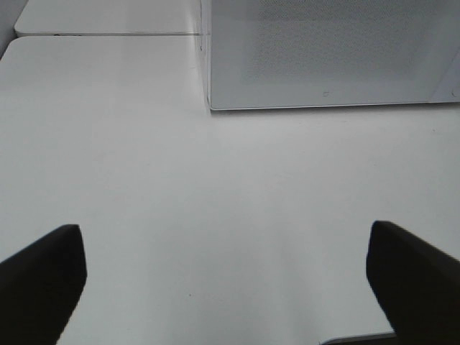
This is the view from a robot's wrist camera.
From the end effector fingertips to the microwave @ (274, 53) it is 0.386 metres.
